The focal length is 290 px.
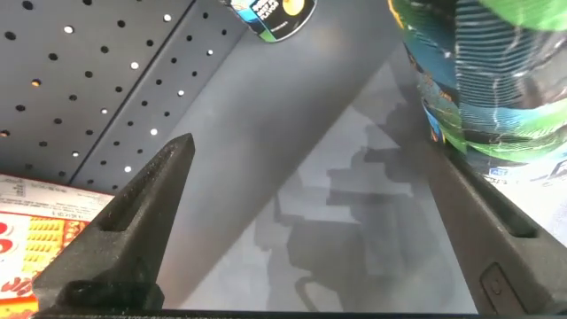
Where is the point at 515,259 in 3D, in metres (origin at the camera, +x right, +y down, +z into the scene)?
(0.057, 0.024, 0.070)

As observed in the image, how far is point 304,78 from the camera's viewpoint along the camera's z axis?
23.4 cm

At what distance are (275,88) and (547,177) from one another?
0.609ft

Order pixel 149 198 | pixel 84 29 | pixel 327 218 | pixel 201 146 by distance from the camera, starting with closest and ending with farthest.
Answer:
pixel 149 198
pixel 327 218
pixel 84 29
pixel 201 146

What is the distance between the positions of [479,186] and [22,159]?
0.325m

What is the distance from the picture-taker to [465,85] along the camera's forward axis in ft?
0.234

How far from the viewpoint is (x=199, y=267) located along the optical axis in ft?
0.762

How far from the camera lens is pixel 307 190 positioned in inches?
7.96

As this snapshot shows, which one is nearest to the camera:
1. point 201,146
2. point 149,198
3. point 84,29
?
point 149,198

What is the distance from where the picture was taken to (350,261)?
17.3 centimetres

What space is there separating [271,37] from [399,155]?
0.154 meters

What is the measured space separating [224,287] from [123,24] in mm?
221

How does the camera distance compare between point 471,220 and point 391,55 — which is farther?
point 391,55

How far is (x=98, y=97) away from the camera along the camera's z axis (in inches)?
9.95

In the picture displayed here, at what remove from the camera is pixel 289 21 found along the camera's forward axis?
240mm

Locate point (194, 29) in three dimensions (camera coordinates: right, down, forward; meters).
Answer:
(-0.081, -0.119, 0.264)

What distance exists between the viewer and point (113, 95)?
0.258 metres

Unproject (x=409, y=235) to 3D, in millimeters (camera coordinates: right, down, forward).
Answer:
(70, 41, 160)

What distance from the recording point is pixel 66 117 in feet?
0.811

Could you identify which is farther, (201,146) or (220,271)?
(201,146)

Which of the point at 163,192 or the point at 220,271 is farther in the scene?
the point at 220,271

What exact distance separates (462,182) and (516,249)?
26 millimetres

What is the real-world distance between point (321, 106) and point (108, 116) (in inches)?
7.70
